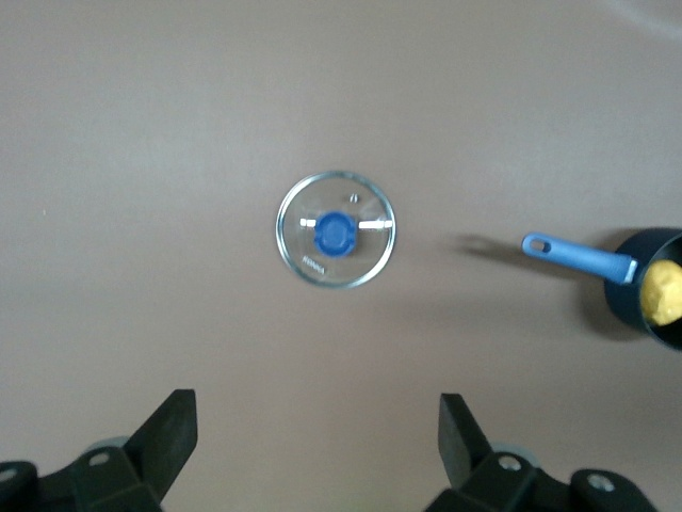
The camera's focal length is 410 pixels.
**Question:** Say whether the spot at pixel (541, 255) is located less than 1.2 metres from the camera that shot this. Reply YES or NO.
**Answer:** YES

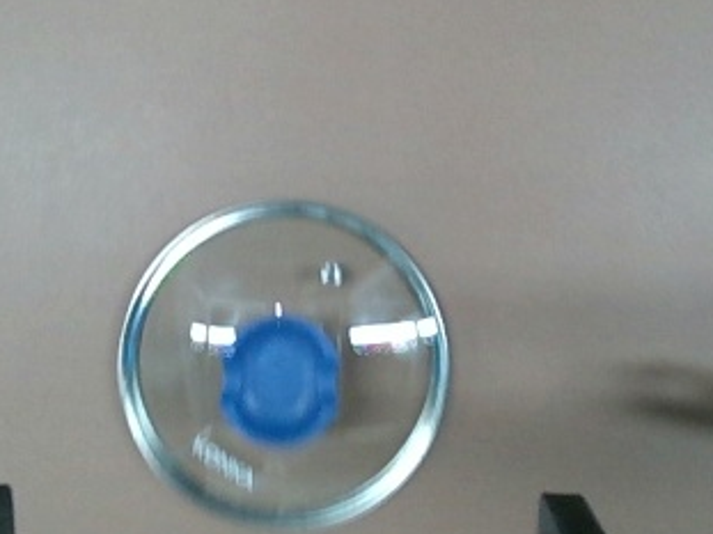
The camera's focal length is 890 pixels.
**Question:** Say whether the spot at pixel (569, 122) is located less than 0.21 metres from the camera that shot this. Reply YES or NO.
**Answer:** NO

